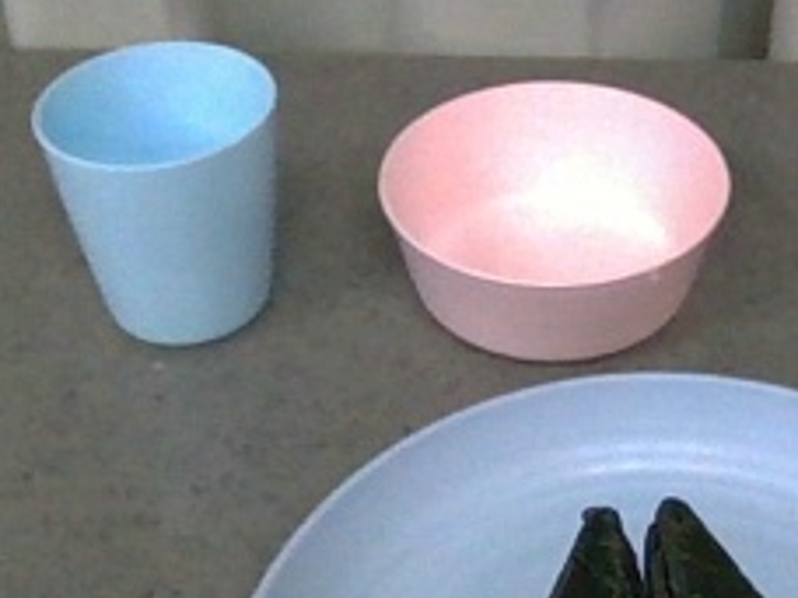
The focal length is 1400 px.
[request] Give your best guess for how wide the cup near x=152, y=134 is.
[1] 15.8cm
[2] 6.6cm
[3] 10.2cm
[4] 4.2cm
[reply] [2] 6.6cm
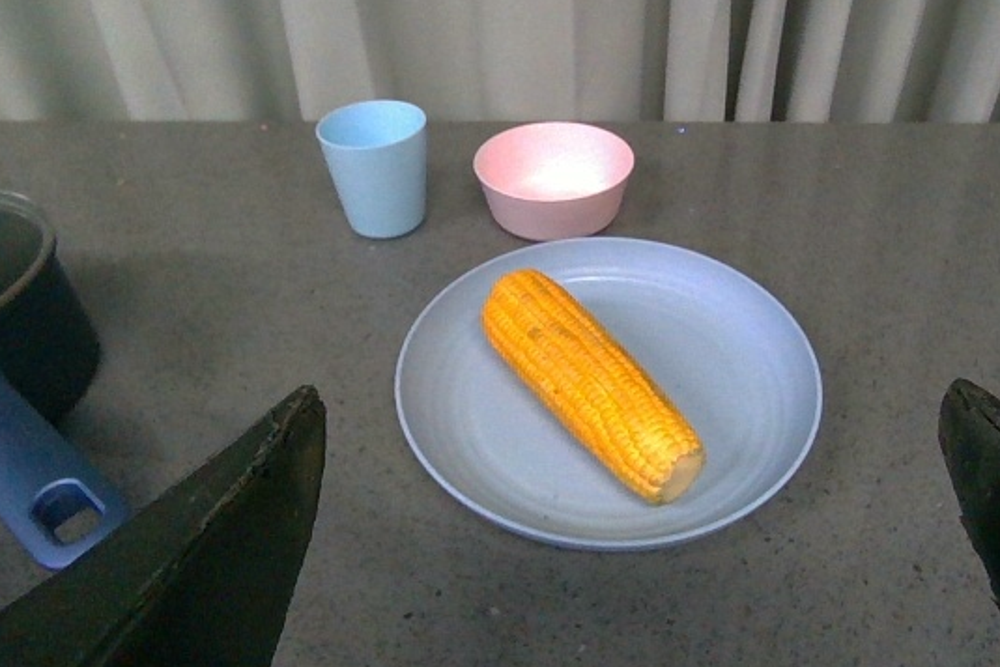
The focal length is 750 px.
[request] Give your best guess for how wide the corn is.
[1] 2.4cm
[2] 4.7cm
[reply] [2] 4.7cm
